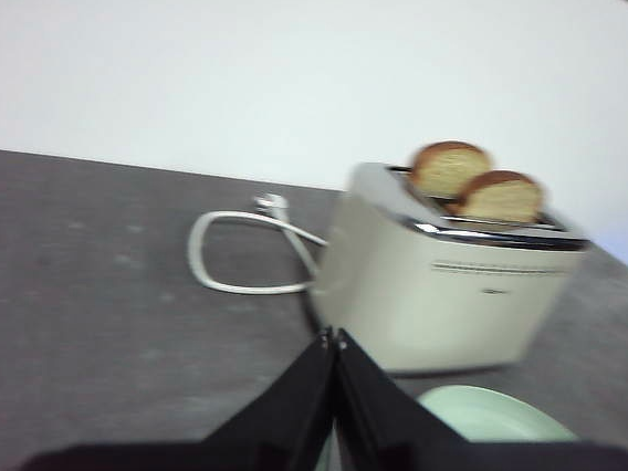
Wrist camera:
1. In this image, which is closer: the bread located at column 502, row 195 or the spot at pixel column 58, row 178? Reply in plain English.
The bread located at column 502, row 195 sits closer.
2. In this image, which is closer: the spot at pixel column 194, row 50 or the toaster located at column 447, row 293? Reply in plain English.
The toaster located at column 447, row 293 sits closer.
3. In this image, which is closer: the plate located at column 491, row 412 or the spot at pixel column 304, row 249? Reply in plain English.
The plate located at column 491, row 412 sits closer.
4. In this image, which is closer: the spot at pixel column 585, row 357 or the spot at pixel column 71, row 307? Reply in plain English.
The spot at pixel column 71, row 307 sits closer.
